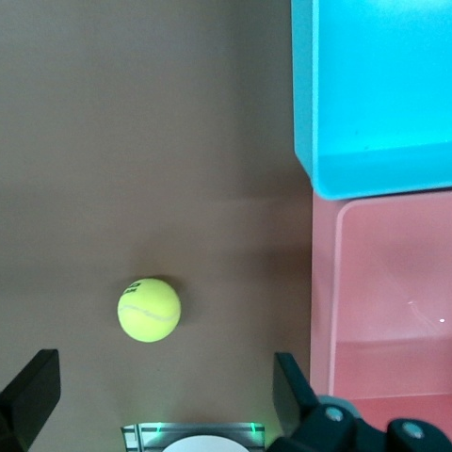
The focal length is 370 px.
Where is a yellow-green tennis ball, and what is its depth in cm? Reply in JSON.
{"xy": [148, 305], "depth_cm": 38.0}
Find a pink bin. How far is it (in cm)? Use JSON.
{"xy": [401, 347], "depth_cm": 44.1}
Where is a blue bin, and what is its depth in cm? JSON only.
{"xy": [393, 74], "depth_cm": 33.1}
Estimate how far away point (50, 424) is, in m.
0.507
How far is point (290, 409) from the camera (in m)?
0.120
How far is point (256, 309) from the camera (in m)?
0.426
